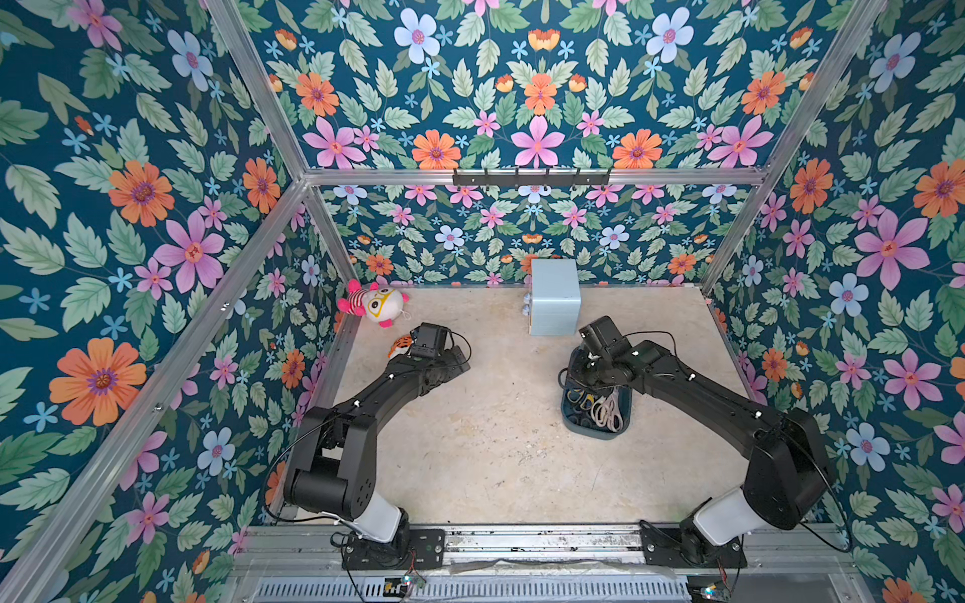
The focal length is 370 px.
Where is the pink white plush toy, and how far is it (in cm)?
(383, 305), 108.9 cm
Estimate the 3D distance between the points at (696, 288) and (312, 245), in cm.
120.5
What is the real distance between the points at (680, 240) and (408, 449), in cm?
98.4
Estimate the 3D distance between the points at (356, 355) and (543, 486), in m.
0.63
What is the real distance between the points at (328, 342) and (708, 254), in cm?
122.4
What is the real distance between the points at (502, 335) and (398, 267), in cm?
42.3
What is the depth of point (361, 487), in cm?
46.6
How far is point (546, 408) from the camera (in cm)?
95.9
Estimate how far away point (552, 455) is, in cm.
87.8
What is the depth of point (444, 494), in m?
0.84
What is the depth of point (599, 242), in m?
1.14
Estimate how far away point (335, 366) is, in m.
1.06
